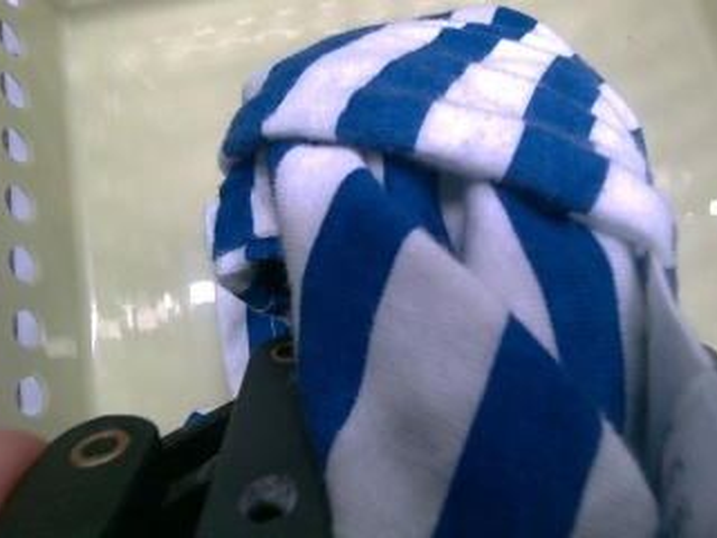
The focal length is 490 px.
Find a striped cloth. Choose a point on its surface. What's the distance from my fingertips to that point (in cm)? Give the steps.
Where the fingertips would meet: at (446, 277), depth ≈ 11.2 cm
Striped cloth: at (444, 225), depth ≈ 6.9 cm
Ahead = object depth − fingertip depth = 6.9 − 11.2 = -4.3 cm
Right of the fingertips ≈ -0.4 cm
Down from the fingertips ≈ -0.8 cm
Distance = √(ahead² + right² + down²) = √((-4.3)² + (-0.4)² + (-0.8)²) = 4.4 cm
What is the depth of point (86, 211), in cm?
13.7
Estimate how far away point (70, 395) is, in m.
0.120
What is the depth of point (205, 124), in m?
0.143
